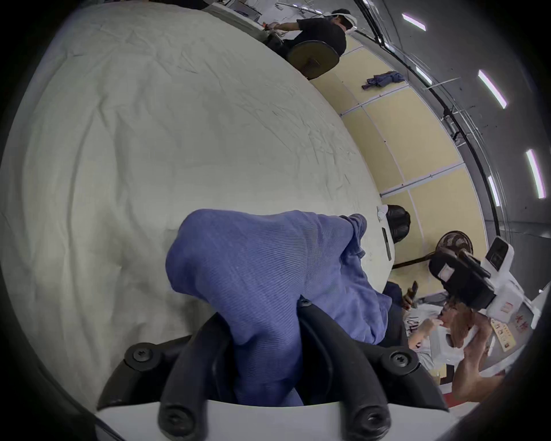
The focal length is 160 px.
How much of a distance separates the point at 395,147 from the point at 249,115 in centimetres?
159.2

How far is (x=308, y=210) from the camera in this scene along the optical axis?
203 millimetres

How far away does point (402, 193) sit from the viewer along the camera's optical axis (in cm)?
113.9

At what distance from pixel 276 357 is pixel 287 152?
0.717 ft

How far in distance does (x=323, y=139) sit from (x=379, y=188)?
122.7 centimetres

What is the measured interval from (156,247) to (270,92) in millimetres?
322

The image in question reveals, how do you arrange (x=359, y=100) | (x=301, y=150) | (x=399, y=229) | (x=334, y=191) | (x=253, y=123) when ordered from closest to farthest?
(x=253, y=123)
(x=301, y=150)
(x=334, y=191)
(x=399, y=229)
(x=359, y=100)

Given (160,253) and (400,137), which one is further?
(400,137)

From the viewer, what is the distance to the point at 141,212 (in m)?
0.074

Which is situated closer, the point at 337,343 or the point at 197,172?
the point at 337,343

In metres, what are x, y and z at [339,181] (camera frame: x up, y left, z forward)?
(0.089, -0.143, 0.341)

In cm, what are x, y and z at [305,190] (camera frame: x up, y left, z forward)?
(4.1, -4.0, 21.3)

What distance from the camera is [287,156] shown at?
206 millimetres

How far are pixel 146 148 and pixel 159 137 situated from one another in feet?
0.049

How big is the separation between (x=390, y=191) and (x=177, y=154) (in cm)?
157.7

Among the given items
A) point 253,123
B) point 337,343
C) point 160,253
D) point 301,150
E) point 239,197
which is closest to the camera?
point 337,343

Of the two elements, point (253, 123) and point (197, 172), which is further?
point (253, 123)

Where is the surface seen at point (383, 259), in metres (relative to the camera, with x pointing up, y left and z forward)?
(-0.141, -0.400, 0.513)

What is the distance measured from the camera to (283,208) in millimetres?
167

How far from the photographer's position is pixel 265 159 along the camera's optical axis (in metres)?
0.171

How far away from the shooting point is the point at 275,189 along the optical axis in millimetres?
168

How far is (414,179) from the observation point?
105.9 centimetres

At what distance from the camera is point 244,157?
148mm
